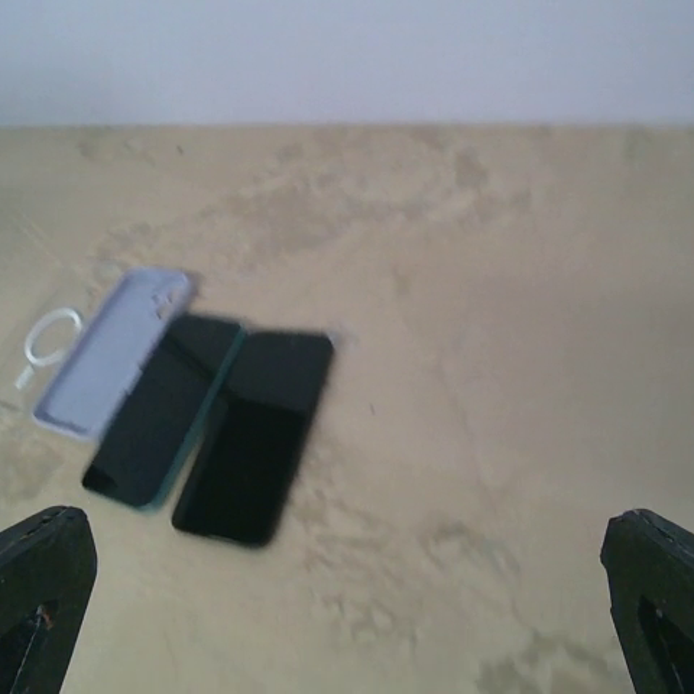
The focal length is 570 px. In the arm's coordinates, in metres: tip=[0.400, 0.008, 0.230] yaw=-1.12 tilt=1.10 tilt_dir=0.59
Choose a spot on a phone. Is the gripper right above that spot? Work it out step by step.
Phone: at (233, 498)
Where the gripper would land: (468, 674)
Offset right in the picture ≈ -0.130 m
Offset up in the picture ≈ 0.095 m
Picture right, in the arm's axes = (cos(yaw), sin(yaw)) = (cos(-1.12), sin(-1.12)) = (0.436, -0.900)
Picture up, in the arm's axes = (-sin(yaw), cos(yaw)) = (0.900, 0.436)
Move = offset right × picture right + offset up × picture up = -0.130 × (0.436, -0.900) + 0.095 × (0.900, 0.436) = (0.029, 0.158) m
Target = tip + move = (0.400, 0.008) + (0.029, 0.158) = (0.429, 0.166) m
Distance to move = √(0.029² + 0.158²) = 0.161 m
Lined up (within 0.02 m)? 0.161 ≥ 0.02, so no
